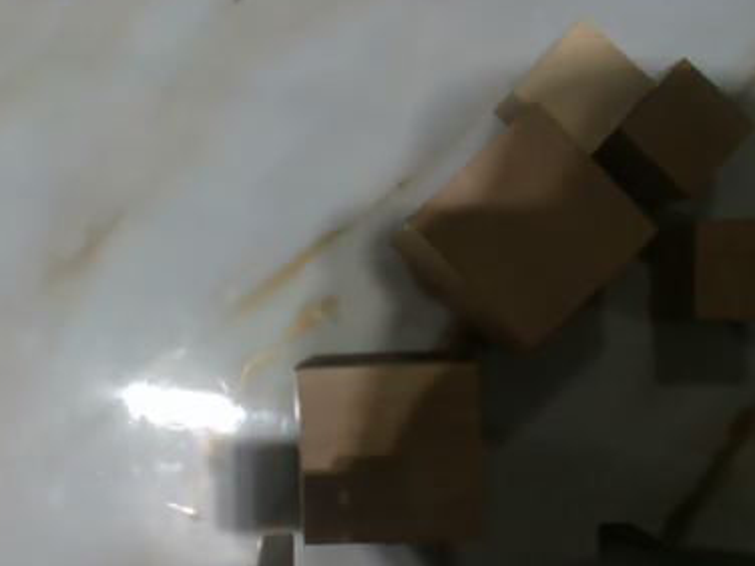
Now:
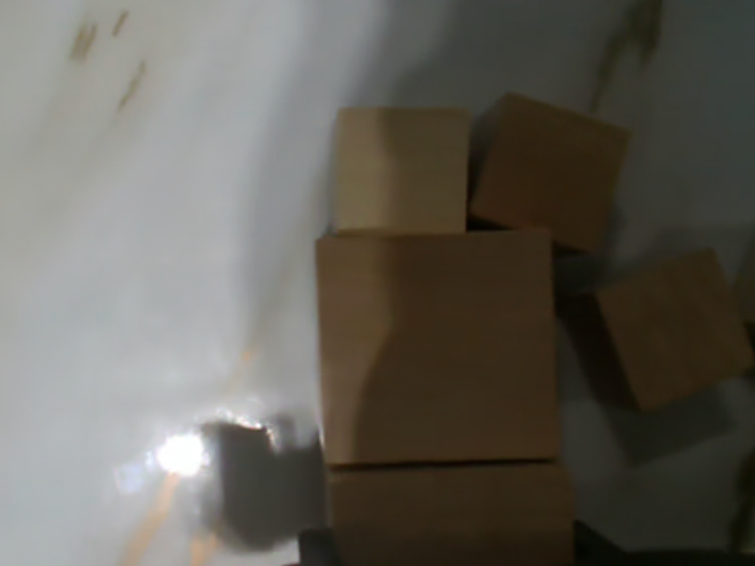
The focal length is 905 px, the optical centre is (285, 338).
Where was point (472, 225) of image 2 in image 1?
[619, 144]
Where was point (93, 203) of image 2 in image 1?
[336, 25]
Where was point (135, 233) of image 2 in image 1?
[358, 60]
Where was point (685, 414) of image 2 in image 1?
[713, 360]
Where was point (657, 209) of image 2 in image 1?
[752, 199]
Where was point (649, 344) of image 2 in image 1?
[719, 273]
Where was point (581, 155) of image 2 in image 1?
[722, 119]
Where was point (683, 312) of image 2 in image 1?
[752, 260]
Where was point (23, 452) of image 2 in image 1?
[207, 189]
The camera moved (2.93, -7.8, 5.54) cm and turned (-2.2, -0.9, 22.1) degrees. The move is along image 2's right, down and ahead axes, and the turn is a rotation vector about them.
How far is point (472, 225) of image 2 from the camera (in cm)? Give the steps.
Same point in image 1: (619, 144)
Lens distortion: small
Without the rotation = (619, 144) rotated by (2.2, 0.9, -22.1) degrees = (533, -9)
Shift in y = -9 - 225 = -234 px
Pixels from centre = -9 - 338 = -347 px
Depth = (focal length * move down - pixels from centre * move ahead) / shift = (905 * (-7.8) - (-347) * 5.54) / (-234) = (-7059 - (-1922.38)) / (-234) = -5136.62 / (-234) = 22.0 cm
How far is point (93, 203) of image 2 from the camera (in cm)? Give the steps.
Same point in image 1: (336, 25)
Lens distortion: small
Without the rotation = (336, 25) rotated by (2.2, 0.9, -22.1) degrees = (221, -12)
Shift in y = -12 - 203 = -215 px
Pixels from centre = -12 - 338 = -350 px
Depth = (focal length * move down - pixels from centre * move ahead) / shift = (905 * (-7.8) - (-350) * 5.54) / (-215) = (-7059 - (-1939)) / (-215) = -5120 / (-215) = 23.8 cm
